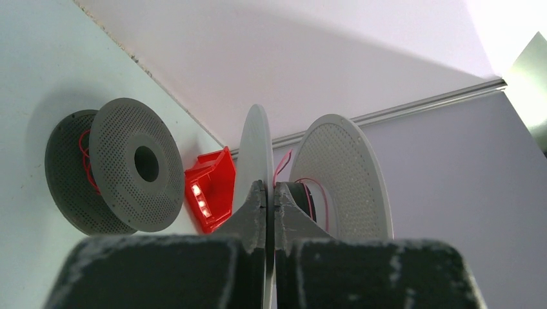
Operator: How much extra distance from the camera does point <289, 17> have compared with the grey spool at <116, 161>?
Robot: Around 215 mm
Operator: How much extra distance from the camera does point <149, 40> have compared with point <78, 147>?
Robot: Around 190 mm
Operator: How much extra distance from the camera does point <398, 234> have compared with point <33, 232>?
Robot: Around 522 mm
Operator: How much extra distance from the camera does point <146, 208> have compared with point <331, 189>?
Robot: Around 183 mm
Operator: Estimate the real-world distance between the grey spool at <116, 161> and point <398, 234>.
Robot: Around 767 mm
